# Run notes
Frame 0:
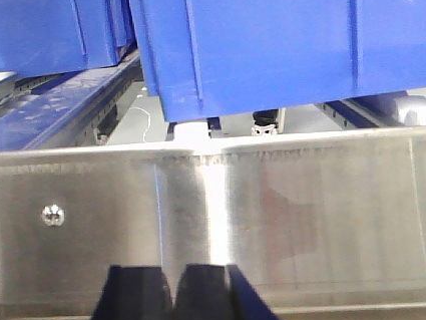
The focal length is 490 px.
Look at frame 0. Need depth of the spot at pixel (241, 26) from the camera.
Approximately 12.7 inches.

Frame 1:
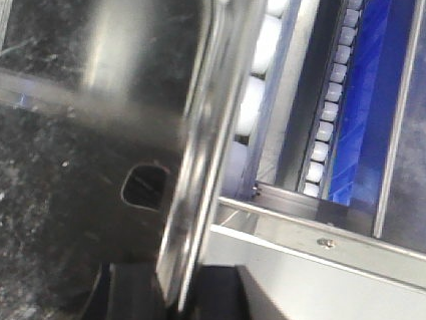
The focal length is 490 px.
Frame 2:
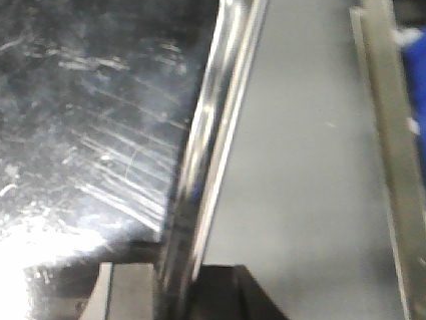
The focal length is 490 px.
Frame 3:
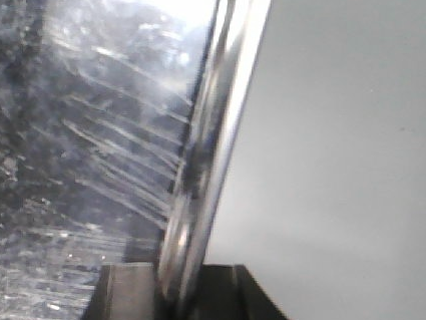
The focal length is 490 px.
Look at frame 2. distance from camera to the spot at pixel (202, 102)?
It's about 6.8 inches away.

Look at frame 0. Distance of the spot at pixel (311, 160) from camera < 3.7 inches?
no

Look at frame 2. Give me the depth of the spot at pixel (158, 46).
Maybe 6.9 inches.

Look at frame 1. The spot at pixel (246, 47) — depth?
Its depth is about 5.9 inches.

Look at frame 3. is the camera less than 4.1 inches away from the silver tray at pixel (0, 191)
no

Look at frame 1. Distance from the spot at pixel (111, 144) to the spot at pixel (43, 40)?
1.5 inches or so.

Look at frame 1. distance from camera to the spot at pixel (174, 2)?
6.0 inches, roughly.

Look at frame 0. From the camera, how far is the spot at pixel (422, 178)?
Roughly 8.5 inches.

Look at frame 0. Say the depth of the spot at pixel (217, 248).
It's 8.5 inches away.

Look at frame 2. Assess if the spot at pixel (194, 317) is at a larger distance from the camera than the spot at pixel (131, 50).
no

